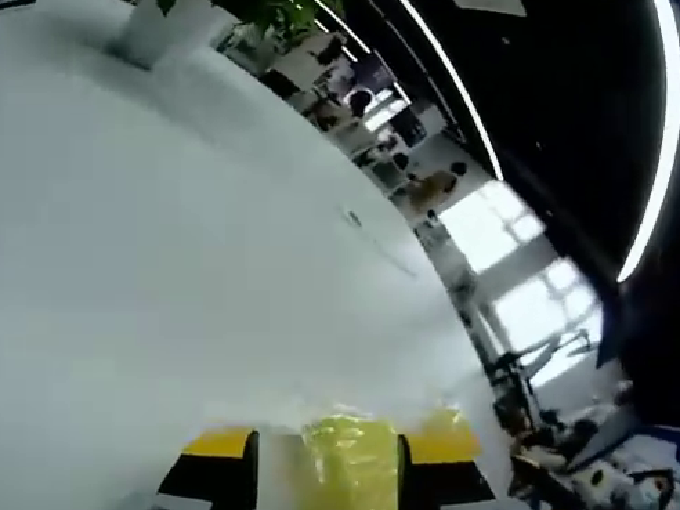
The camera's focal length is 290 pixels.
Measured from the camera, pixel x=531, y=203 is 4.467 meters away.
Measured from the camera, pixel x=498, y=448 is 0.515 meters away.
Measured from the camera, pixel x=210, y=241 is 0.200 meters away.
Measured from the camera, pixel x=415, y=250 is 0.990 meters away.
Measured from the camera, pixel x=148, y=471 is 0.074 meters away.
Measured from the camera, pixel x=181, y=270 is 0.162 meters away.
